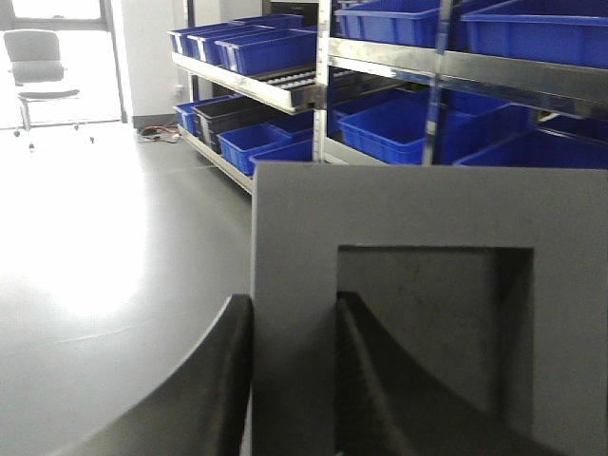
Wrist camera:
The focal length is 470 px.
The spot at 62,197 is how far from the camera? A rough figure will do. Tell me briefly. Close to 2.9 metres.
Please tell me the depth of the spot at 539,86 as seen from the camera. A rough figure will do. Tell me briefly. Somewhere near 1.1 metres.
What's the z-distance of the spot at 78,361 from the camera? A rough figure will do. Answer in a sentence. It's about 1.6 metres away.
What's the depth of the spot at 213,142 in this frame? A rough figure will do. Tell me briefly. 3.0 metres, roughly.
Depth estimate for the spot at 124,383, please. A rough figure will do. Tell me briefly. Approximately 1.5 metres.
